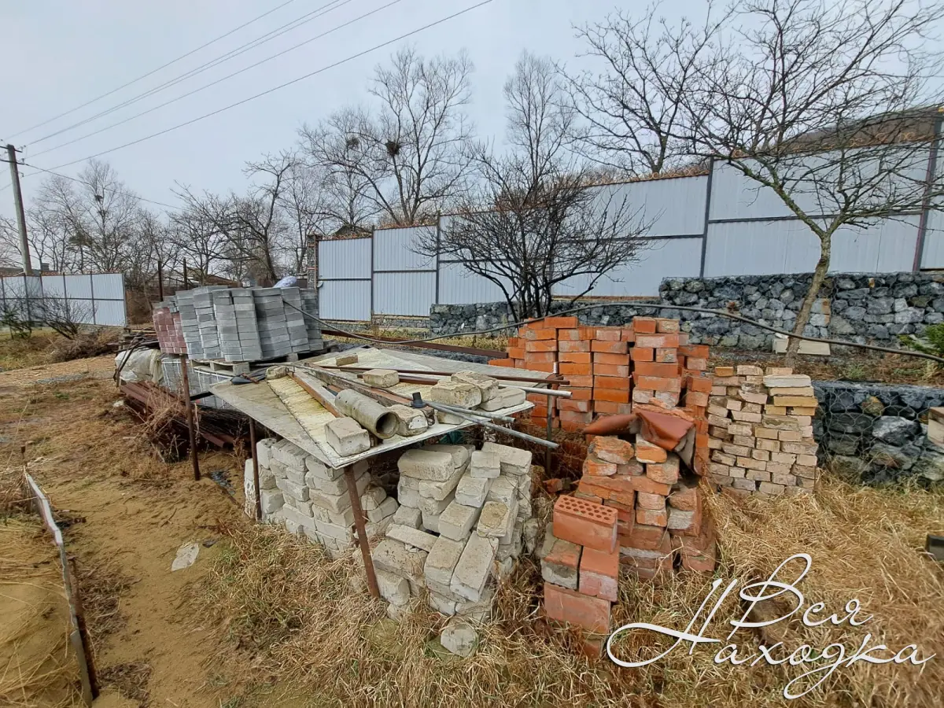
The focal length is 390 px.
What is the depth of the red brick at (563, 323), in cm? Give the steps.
Edge pixels: (543, 322), (578, 322)
True size: about 34.6 cm
Size in the image = 578 - 543 = 35 px
Distance = focal length * true size / size in the image = 390 * 34.6 / 35 = 385.5 cm
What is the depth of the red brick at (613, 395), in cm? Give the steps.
Edge pixels: (593, 394), (629, 395)
True size: about 34.4 cm
Size in the image = sqrt((629 - 593)^2 + (395 - 394)^2) = 36 px
Distance = focal length * true size / size in the image = 390 * 34.4 / 36 = 372.7 cm
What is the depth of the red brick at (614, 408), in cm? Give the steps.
Edge pixels: (593, 407), (631, 410)
True size: about 36.0 cm
Size in the image = sqrt((631 - 593)^2 + (410 - 407)^2) = 38 px
Distance = focal length * true size / size in the image = 390 * 36.0 / 38 = 369.5 cm
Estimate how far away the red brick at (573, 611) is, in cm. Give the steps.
Edge pixels: (543, 599), (609, 619)
True size: about 37.9 cm
Size in the image = sqrt((609 - 543)^2 + (619 - 599)^2) = 69 px
Distance = focal length * true size / size in the image = 390 * 37.9 / 69 = 214.2 cm
